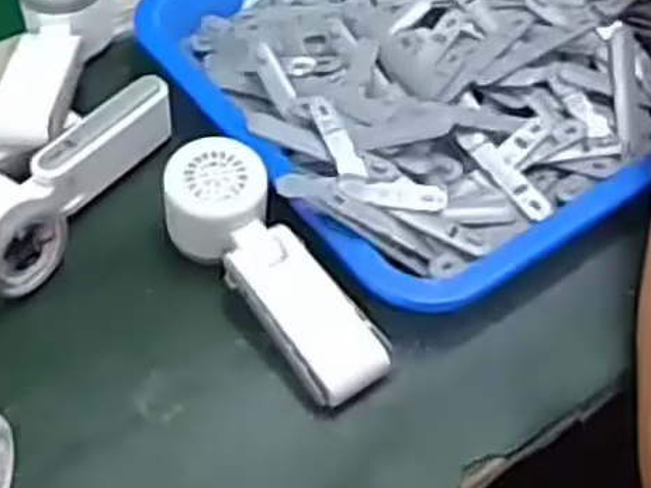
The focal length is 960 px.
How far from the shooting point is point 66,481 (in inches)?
18.92

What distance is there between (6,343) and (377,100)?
0.863 feet

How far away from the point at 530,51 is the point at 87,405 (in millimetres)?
346

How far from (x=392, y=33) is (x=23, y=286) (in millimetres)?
279

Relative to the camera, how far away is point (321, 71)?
2.011 feet

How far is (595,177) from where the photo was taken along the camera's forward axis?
1.916 ft

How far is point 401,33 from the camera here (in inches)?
24.45

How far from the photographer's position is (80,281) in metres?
0.564

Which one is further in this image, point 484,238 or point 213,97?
point 213,97

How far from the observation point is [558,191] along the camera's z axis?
57.8cm

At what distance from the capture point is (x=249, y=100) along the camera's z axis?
0.608 m

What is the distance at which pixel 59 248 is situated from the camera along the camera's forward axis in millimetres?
557

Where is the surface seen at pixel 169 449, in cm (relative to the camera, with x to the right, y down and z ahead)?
(-8.1, 10.7, 49.7)

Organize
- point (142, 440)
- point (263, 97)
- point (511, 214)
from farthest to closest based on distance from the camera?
point (263, 97) > point (511, 214) > point (142, 440)

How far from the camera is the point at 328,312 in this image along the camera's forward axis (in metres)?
0.518

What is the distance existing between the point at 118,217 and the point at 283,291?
0.131 metres

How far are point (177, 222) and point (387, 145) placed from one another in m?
0.135

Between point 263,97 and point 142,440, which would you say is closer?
point 142,440

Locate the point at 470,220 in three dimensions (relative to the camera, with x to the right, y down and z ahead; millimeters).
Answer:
(83, -14, 552)

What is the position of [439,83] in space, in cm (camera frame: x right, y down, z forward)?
(7.1, -10.0, 60.2)

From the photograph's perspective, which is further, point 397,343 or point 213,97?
point 213,97

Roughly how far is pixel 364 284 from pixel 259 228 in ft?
0.225

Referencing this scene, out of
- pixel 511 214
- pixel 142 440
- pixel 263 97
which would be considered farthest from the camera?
pixel 263 97
